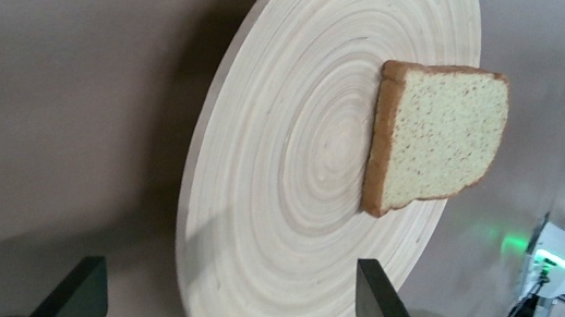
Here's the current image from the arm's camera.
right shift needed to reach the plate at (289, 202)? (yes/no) Yes.
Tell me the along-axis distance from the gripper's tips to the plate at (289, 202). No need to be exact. Approx. 0.09 m.
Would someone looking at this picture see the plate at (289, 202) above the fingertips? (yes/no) Yes.
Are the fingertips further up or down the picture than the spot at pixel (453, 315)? Up.
